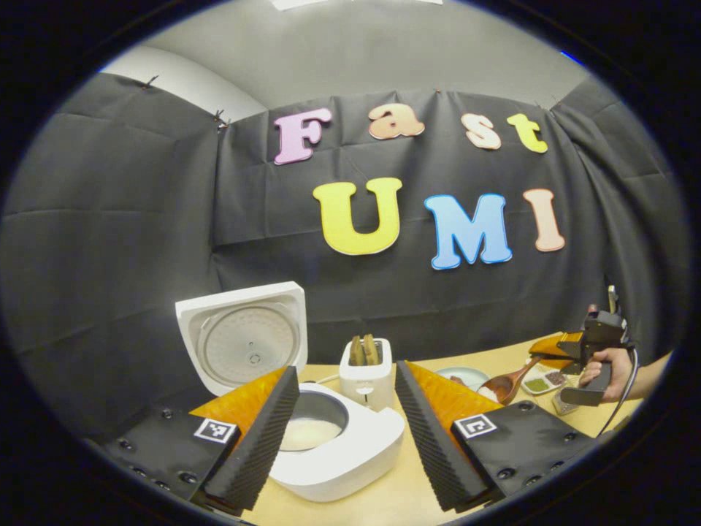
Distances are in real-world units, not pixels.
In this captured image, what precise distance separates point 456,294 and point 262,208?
902 millimetres

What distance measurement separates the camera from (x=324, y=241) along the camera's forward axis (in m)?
0.912

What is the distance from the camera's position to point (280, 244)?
0.932 metres

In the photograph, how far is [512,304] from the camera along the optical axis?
77.6 cm

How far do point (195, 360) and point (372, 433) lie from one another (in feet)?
1.109

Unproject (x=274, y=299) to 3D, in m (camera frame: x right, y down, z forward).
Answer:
(-0.141, 0.077, 0.416)

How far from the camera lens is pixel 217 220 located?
96.3 centimetres

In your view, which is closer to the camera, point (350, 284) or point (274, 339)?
point (274, 339)

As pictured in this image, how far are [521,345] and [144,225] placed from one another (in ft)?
5.161

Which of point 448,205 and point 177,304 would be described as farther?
point 448,205

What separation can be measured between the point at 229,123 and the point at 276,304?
4.289 feet

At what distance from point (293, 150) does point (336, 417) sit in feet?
3.721

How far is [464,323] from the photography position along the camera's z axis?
0.835 metres

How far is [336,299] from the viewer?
908mm

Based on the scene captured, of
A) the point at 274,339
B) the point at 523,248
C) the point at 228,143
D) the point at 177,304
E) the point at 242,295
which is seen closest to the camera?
the point at 177,304

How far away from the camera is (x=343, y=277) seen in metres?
0.903

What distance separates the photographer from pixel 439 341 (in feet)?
2.808

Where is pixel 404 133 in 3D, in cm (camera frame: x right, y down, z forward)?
(24.5, -65.5, 87.1)

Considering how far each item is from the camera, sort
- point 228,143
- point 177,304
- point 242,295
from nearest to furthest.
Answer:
point 177,304 < point 242,295 < point 228,143

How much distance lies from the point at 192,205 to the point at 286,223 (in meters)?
0.459

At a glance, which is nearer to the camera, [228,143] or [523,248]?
[523,248]

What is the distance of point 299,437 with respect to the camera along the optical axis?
0.380 metres

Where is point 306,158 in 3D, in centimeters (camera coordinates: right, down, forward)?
(-19.1, -52.6, 92.8)
